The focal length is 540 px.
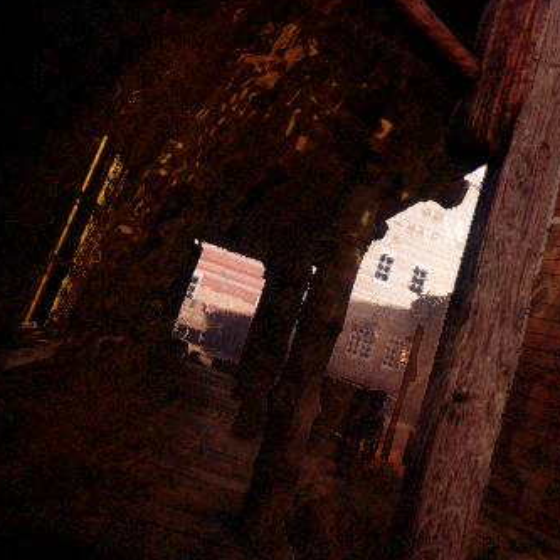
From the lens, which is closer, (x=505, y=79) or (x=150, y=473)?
(x=505, y=79)

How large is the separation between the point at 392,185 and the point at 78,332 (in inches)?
108

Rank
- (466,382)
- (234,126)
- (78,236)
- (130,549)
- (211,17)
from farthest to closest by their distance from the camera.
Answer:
(234,126) > (78,236) > (211,17) > (130,549) > (466,382)

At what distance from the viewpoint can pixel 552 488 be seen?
22.5 ft

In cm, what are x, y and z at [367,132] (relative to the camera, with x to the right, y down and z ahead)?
(60, -103, 359)

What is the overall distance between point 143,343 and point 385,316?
20.0 meters

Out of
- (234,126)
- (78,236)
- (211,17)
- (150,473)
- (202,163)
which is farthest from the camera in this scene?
(202,163)

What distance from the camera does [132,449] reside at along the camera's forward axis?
4.61 m

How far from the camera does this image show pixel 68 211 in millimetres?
3068

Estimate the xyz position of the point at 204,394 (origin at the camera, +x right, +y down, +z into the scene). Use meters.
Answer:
(-1.10, 1.62, 8.25)

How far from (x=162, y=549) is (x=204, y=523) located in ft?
1.63

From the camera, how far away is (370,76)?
3.06 meters

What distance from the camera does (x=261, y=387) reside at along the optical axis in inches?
252

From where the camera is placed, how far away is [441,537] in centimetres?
141

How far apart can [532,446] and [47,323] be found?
619 cm

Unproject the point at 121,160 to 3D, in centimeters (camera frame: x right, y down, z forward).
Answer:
(-116, -89, 392)

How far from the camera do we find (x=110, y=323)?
5549 millimetres

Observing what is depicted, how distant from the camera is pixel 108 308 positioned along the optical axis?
5.20 metres

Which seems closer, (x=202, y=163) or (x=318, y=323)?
(x=318, y=323)

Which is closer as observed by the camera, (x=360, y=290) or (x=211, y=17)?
(x=211, y=17)

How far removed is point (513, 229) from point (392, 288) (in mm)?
26182

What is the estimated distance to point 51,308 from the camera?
383cm

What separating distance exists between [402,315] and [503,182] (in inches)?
1044
